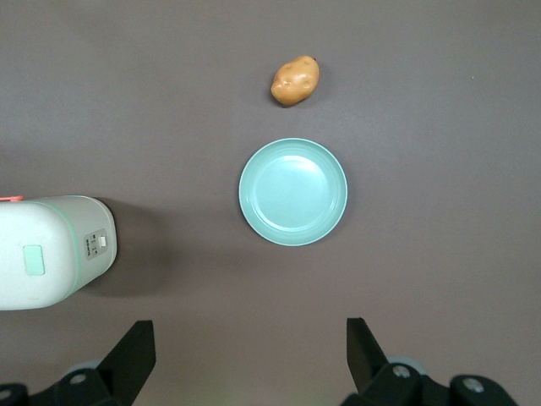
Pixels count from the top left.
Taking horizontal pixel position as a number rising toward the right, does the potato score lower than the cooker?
No
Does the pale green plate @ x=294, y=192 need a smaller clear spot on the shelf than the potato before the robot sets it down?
No
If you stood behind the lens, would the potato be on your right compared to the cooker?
Yes
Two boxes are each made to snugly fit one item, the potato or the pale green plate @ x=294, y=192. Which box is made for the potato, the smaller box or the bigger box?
The smaller box
